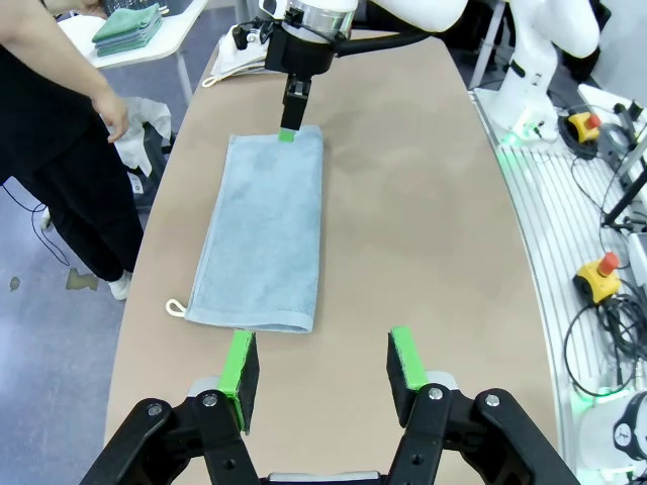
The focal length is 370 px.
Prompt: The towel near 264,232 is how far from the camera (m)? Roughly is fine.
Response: 0.53 m

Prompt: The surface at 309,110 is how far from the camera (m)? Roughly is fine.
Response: 0.67 m

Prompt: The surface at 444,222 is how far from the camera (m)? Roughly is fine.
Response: 0.54 m

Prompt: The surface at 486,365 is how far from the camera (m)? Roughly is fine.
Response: 0.43 m

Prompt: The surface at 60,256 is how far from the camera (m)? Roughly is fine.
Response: 1.51 m

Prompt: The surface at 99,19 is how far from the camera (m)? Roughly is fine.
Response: 1.04 m

